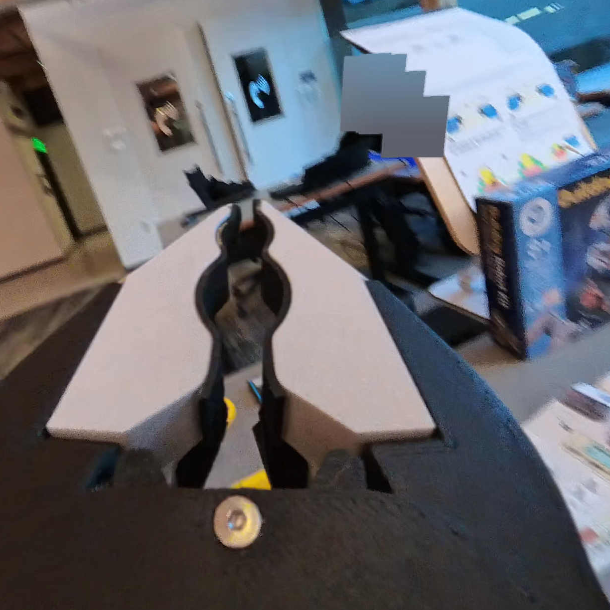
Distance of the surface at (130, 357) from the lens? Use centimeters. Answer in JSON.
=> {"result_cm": 7.5}
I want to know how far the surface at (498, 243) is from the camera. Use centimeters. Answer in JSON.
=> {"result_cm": 53.1}
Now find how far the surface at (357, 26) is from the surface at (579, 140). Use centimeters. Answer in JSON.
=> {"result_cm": 453.6}
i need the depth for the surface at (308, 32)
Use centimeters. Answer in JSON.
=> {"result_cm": 434.6}
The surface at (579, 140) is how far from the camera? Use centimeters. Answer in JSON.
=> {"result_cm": 69.4}
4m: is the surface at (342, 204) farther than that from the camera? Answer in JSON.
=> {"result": false}
